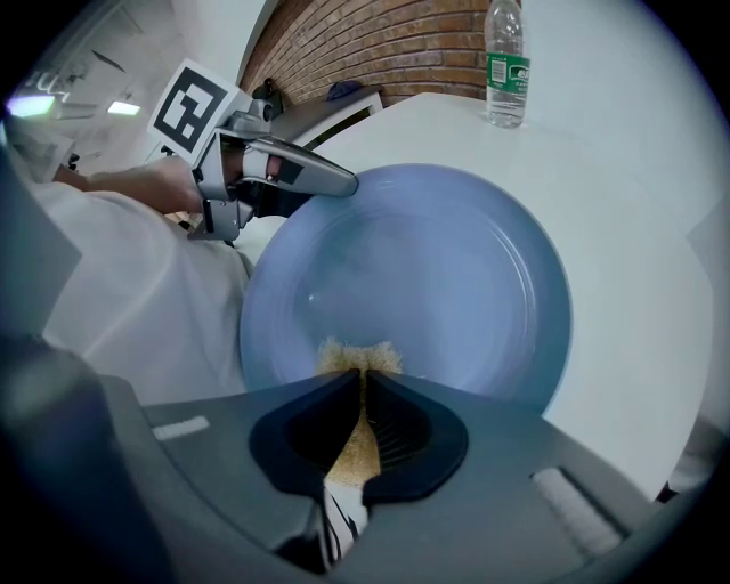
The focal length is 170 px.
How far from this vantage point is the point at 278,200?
0.179 m

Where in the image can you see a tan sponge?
(356,359)

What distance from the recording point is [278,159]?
0.114 meters

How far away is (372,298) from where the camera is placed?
151 mm

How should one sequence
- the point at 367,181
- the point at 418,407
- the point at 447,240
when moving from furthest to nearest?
the point at 367,181
the point at 447,240
the point at 418,407

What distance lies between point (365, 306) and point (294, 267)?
0.086 m

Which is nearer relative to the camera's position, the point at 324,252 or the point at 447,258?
the point at 447,258

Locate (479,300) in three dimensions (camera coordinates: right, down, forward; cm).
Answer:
(8.7, 1.3, 11.7)

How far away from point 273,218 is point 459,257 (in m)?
0.272

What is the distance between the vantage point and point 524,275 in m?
0.098

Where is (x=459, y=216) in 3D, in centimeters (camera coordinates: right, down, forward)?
(8.0, -5.7, 13.0)

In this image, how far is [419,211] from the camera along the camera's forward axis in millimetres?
149

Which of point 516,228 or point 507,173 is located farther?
point 507,173

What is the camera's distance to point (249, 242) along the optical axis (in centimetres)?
25.5

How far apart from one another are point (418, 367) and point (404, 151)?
0.275m

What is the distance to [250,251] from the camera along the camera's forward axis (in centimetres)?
24.4

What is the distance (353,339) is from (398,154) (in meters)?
0.252

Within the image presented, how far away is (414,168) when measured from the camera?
13.7 centimetres
